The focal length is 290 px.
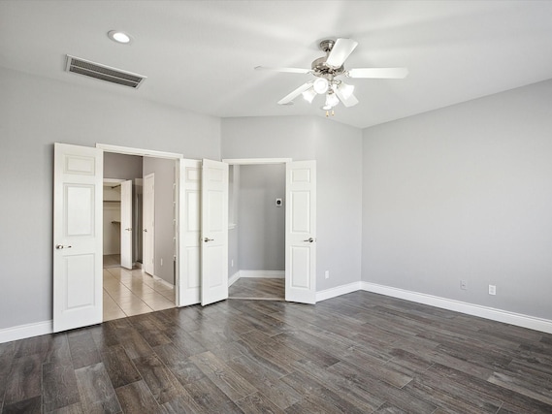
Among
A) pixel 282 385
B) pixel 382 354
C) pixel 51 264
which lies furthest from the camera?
pixel 51 264

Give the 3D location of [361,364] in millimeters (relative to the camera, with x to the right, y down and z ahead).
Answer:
(780, 1431, 2670)

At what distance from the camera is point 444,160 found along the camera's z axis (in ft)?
14.0

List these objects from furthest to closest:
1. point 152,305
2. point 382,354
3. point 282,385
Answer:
1. point 152,305
2. point 382,354
3. point 282,385

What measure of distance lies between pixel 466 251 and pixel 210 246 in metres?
3.65

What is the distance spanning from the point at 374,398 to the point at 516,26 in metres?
3.20

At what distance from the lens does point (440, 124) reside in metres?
4.31

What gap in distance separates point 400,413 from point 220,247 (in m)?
3.18

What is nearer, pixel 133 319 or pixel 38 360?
pixel 38 360

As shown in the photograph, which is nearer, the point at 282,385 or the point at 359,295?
the point at 282,385

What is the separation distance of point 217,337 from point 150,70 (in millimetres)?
2998

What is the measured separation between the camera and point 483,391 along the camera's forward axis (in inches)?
89.6

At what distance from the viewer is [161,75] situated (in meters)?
3.31

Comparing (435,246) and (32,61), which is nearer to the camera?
(32,61)

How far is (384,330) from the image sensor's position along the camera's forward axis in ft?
11.3

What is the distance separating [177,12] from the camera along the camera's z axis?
2.28 meters

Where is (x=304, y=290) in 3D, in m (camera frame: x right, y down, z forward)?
(0.43, 1.27, 4.46)

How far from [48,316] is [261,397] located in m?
2.71

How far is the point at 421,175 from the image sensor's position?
15.0 ft

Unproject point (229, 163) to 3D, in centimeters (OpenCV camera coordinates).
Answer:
(-75, -70, 476)

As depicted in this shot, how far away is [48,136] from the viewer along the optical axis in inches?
133

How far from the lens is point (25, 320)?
3.22 metres

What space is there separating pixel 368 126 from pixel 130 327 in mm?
4749
